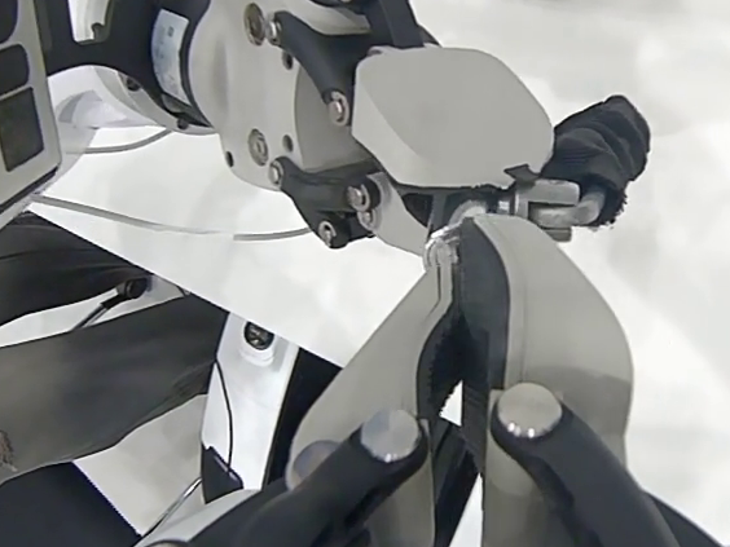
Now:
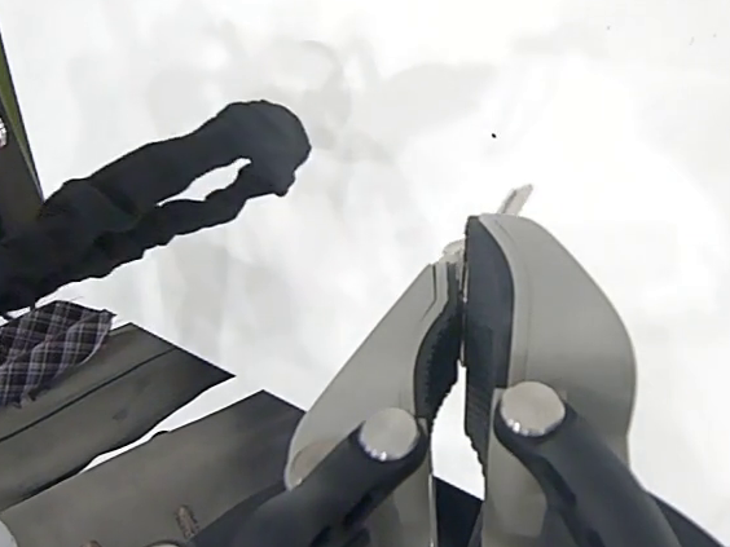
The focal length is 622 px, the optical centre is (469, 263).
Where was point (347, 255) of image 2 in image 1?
hidden
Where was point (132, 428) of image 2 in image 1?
out of view
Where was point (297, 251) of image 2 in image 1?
hidden
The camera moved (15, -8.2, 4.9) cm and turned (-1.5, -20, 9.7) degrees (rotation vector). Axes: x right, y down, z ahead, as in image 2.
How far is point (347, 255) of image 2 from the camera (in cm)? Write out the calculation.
Same point in image 1: hidden, so can't triangulate
Depth by eye ~ 45.4 cm
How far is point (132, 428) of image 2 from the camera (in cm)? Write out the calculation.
Same point in image 1: out of view, so can't triangulate
Depth by eye ~ 91.3 cm
